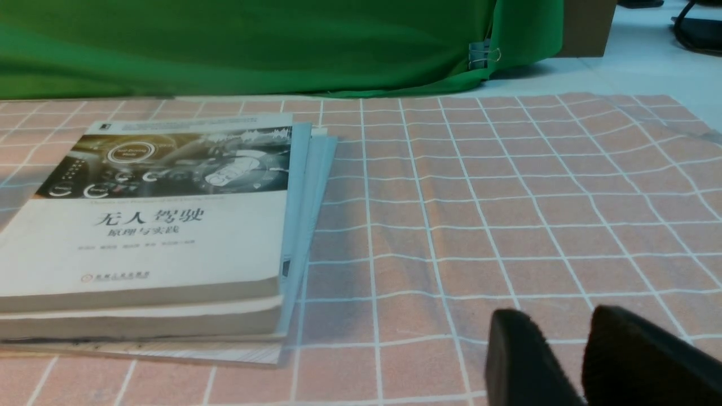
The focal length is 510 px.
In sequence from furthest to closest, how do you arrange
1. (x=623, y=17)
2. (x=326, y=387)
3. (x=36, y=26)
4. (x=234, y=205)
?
(x=623, y=17) → (x=36, y=26) → (x=234, y=205) → (x=326, y=387)

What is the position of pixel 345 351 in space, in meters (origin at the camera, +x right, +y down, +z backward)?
(-0.014, 0.075, -0.277)

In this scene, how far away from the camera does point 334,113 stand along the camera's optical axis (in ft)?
1.72

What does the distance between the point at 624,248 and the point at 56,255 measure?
0.35 m

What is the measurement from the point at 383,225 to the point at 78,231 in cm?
19.4

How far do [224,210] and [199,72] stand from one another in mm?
290

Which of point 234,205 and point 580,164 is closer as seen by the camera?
point 234,205

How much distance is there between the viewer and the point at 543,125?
48.5cm

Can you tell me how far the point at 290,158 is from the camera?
1.207 ft

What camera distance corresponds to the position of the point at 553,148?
17.73 inches

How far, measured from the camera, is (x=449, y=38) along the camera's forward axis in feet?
1.73

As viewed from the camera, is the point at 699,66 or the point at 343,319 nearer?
the point at 343,319

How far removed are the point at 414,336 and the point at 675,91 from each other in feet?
1.39

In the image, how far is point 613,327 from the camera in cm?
9.7

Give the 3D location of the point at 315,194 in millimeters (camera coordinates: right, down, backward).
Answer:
(-43, -14, -388)

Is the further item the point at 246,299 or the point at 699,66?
the point at 699,66

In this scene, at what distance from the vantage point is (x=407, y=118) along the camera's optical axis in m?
0.51

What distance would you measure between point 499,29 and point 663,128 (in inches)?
7.08

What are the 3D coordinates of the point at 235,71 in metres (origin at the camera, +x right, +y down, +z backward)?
(-0.146, -0.152, -0.551)

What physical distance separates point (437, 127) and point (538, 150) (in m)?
0.10

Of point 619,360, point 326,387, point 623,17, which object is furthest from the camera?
point 623,17

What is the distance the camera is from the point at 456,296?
30.9cm

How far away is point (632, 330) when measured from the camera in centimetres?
9.5
